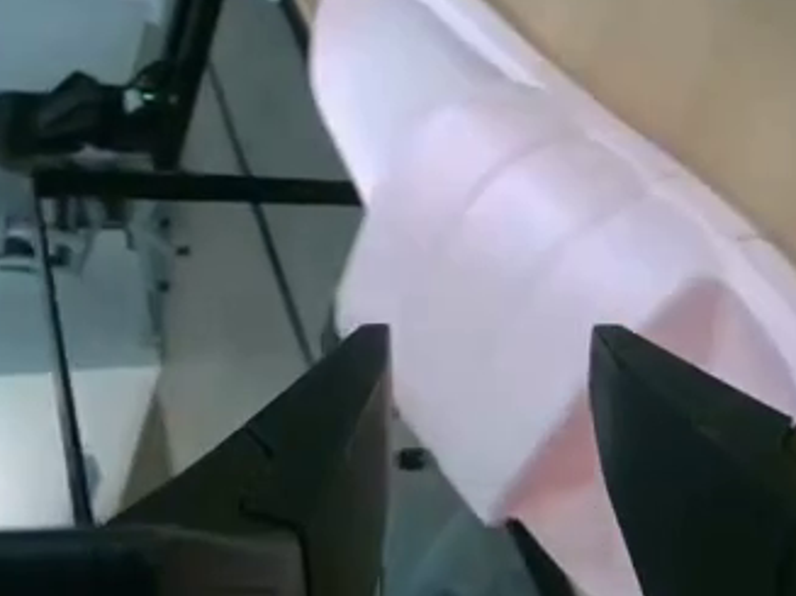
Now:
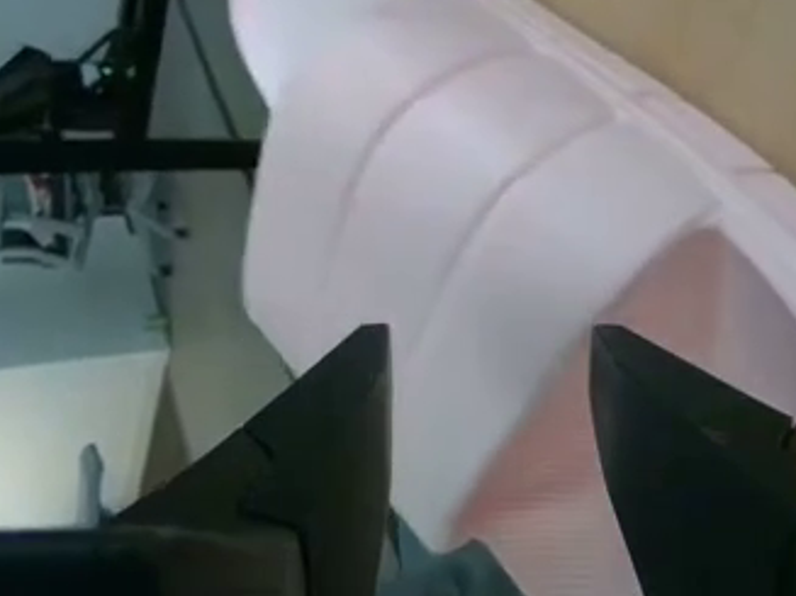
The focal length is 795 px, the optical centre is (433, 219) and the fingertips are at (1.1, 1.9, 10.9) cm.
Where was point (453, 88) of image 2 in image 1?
[528, 165]
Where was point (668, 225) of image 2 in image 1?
[683, 274]
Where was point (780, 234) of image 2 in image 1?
[769, 286]
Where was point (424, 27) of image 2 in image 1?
[503, 113]
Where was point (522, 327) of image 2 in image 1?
[568, 349]
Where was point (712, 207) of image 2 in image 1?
[722, 263]
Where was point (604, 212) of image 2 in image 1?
[637, 266]
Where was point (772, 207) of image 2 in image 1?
[763, 267]
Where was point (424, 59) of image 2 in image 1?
[505, 140]
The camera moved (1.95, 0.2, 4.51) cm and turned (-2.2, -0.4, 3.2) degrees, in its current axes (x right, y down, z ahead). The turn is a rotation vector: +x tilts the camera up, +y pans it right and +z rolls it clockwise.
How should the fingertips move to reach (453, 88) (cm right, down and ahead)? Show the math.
Same point in image 1: (528, 165)
Lens distortion: small
With the camera's turn undone = (528, 165) rotated by (2.2, 0.4, -3.2) degrees = (530, 129)
Parallax in x = 530 − 453 = 77 px
Pixels from centre = 530 − 433 = 97 px
Depth = (focal length × move right − pixels from centre × move ahead) ÷ parallax = (795 × 1.95 − 97 × 4.51) ÷ 77 = (1550.25 − 437.47) ÷ 77 = 1112.78 ÷ 77 = 14.5 cm
Right of the camera = (x − centre x) × depth ÷ focal length = (453 − 433) × 14.5 ÷ 795 = 0.4 cm
Down from the camera = (y − centre y) × depth ÷ focal length = (88 − 219) × 14.5 ÷ 795 = -2.4 cm
From the fingertips = (right, down, depth) − fingertips = (0.4, -2.4, 14.5) − (1.1, 1.9, 10.9) = (-0.7, -4.3, 3.6) cm
Would the fingertips close on that exact spot? no
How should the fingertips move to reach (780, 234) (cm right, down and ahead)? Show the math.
Same point in image 1: (769, 286)
Lens distortion: small
With the camera's turn undone = (769, 286) rotated by (2.2, 0.4, -3.2) degrees = (777, 236)
Parallax in x = 777 − 780 = -3 px, too small to triangulate
Depth ≈ 11.8 cm
Right of the camera = (x − centre x) × depth ÷ focal length = (780 − 433) × 11.8 ÷ 795 = 5.2 cm
Down from the camera = (y − centre y) × depth ÷ focal length = (234 − 219) × 11.8 ÷ 795 = 0.2 cm
From the fingertips = (right, down, depth) − fingertips = (5.2, 0.2, 11.8) − (1.1, 1.9, 10.9) = (4.1, -1.7, 0.9) cm
Would the fingertips close on that exact spot? maybe
